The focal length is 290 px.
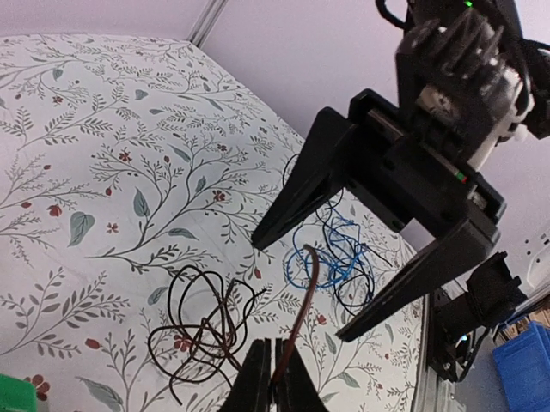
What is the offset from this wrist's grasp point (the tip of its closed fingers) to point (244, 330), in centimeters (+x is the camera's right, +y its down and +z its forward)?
(-2.2, 5.0, 12.3)

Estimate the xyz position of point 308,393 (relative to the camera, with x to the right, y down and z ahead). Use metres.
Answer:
(0.009, 0.047, 0.061)

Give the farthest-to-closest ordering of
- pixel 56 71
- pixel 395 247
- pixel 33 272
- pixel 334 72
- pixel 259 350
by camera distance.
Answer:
1. pixel 334 72
2. pixel 395 247
3. pixel 56 71
4. pixel 33 272
5. pixel 259 350

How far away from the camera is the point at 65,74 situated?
0.919ft

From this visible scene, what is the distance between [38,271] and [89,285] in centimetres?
3.8

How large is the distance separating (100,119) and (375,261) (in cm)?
40.4

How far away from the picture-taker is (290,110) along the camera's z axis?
2.007 feet

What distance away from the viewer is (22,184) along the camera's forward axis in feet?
0.570

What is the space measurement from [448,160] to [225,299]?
18.8 centimetres

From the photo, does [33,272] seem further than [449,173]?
Yes

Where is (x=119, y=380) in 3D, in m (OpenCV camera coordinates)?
(-0.093, 0.108, 0.138)

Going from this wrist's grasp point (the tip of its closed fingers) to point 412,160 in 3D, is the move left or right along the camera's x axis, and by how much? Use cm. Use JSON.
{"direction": "right", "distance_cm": 6.6}

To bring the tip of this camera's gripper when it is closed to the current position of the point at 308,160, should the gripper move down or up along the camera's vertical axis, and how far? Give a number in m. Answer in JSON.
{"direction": "up", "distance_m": 0.072}

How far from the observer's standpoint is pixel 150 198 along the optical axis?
0.249 meters

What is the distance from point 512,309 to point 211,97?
0.556 meters

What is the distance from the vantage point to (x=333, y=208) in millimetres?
435

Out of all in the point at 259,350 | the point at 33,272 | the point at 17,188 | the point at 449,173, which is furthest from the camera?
the point at 17,188

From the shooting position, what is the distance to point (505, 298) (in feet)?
0.953

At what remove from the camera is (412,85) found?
0.302ft

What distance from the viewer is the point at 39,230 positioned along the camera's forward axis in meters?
0.164

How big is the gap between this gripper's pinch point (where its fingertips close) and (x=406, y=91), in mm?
108

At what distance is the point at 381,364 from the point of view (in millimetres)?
272

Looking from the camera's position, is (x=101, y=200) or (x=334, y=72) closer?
(x=101, y=200)

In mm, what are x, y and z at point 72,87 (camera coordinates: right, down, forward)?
(-237, -135, 274)

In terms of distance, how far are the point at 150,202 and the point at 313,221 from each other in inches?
8.25

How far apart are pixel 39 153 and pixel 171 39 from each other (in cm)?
46.2
